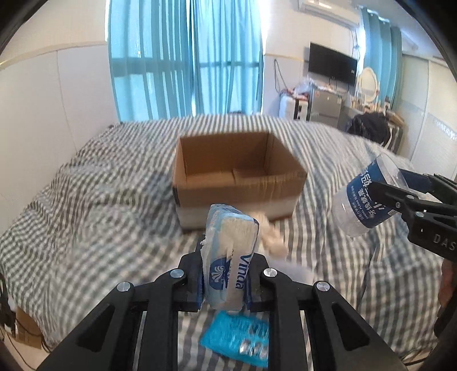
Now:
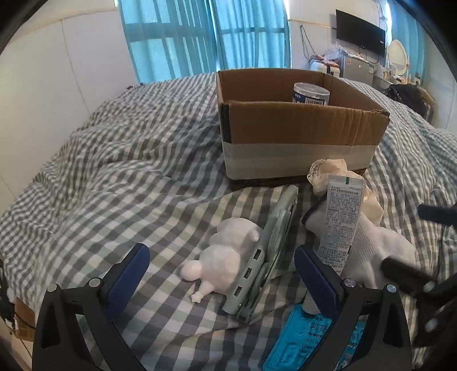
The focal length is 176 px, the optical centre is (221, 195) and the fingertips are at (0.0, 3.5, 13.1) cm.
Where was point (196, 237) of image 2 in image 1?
[161, 265]
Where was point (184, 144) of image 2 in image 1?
[153, 196]
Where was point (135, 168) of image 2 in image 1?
[119, 212]
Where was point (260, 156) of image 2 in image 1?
[198, 215]
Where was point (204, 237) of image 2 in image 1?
[165, 264]
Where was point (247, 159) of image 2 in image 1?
[192, 216]
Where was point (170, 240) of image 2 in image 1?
[145, 265]
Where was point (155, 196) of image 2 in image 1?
[134, 237]
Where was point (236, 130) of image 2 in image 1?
[183, 200]
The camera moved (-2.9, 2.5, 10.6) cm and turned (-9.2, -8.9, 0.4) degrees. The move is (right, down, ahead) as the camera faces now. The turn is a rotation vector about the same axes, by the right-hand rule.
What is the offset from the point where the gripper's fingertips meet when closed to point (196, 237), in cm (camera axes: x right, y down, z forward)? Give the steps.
Same point in image 1: (161, 265)
Lens distortion: too large to triangulate
Depth ≈ 15.9 cm
Right of the camera = (x - centre x) · depth / focal length = (196 - 221) · 15.9 / 176 = -2.3 cm
Down from the camera = (y - centre y) · depth / focal length = (237 - 195) · 15.9 / 176 = 3.8 cm
From the fingertips = (right, down, depth) - fingertips = (-2.3, 3.8, 15.9) - (0.0, 3.5, 13.1) = (-2.3, 0.3, 2.8) cm
Between the fingers? no
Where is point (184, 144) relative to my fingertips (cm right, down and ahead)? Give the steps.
Same point in image 1: (153, 196)
Lens distortion: too large to triangulate
Depth ≈ 26.1 cm
Right of the camera ≈ -5.8 cm
Down from the camera ≈ -8.0 cm
From the fingertips = (right, down, depth) - fingertips = (-5.8, -8.0, 26.1) - (0.0, 3.5, 13.1) = (-5.8, -11.5, 13.0) cm
Between the fingers? no
